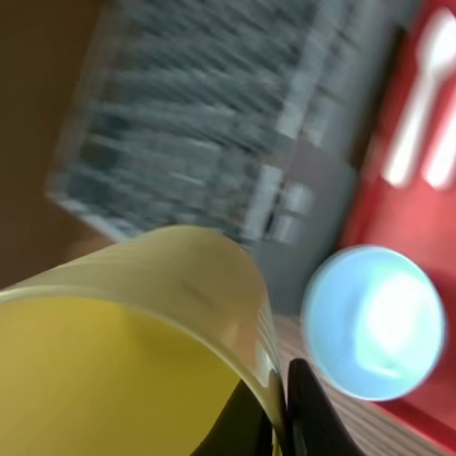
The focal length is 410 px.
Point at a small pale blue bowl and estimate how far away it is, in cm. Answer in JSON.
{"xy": [374, 317], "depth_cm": 36.8}
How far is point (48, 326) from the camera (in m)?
0.108
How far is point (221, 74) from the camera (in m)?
0.559
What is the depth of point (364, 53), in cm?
38.0
